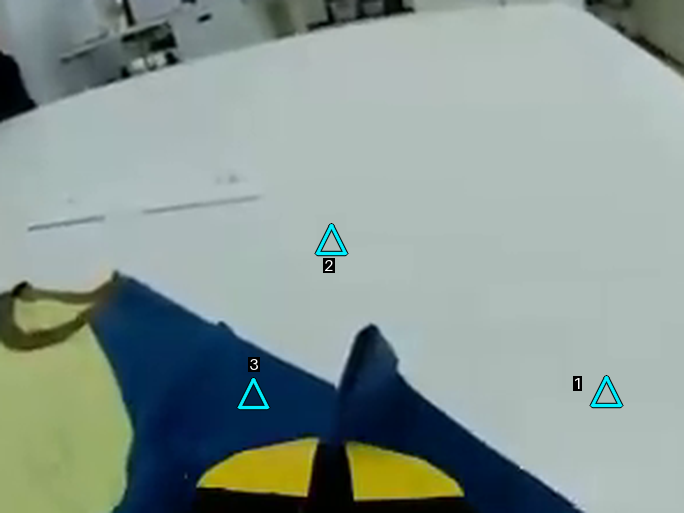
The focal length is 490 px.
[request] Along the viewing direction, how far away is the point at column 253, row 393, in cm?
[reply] 24.2
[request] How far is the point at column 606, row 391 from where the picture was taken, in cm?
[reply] 20.2
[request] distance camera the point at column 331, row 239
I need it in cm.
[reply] 34.7
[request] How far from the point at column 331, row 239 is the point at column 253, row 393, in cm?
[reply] 13.9
